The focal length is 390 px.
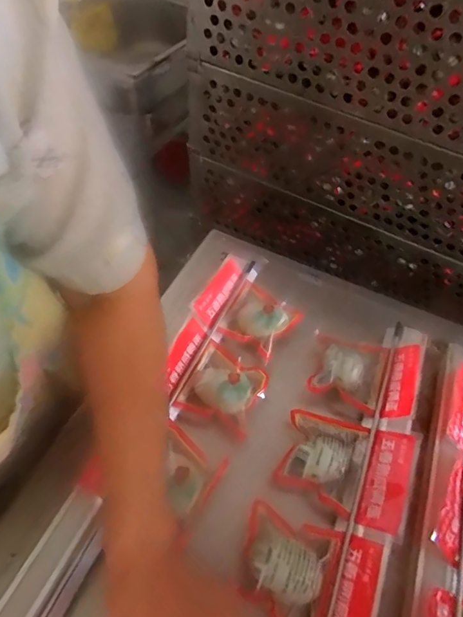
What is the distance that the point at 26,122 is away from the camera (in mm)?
180

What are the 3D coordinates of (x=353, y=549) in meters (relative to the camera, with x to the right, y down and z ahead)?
(0.104, 0.204, 0.337)

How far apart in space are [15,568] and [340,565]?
0.903 ft

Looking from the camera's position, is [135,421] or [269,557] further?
[269,557]

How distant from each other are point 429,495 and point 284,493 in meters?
0.14

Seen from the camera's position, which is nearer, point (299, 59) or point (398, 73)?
point (398, 73)

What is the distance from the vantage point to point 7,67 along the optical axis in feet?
0.54

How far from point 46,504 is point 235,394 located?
7.69 inches

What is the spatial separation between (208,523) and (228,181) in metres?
0.54

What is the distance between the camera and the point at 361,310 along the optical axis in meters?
0.53

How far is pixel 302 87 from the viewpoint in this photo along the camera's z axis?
51.1cm

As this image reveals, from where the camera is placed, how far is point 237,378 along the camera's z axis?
1.346ft

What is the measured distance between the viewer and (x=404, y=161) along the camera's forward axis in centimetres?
51.6

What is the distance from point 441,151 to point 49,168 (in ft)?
1.57

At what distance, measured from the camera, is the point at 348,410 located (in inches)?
16.42

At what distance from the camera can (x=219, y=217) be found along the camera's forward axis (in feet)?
2.58

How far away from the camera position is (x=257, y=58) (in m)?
0.51

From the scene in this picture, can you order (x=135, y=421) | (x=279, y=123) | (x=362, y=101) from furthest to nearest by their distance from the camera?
(x=279, y=123), (x=362, y=101), (x=135, y=421)

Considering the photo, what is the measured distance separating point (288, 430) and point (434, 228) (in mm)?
375

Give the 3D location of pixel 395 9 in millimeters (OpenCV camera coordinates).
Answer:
(186, -340, 412)

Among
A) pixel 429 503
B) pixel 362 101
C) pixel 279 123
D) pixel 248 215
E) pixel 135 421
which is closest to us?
pixel 135 421

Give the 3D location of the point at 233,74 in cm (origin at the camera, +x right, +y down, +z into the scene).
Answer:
(0.3, -33.8, 54.0)

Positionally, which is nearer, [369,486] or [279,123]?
[369,486]
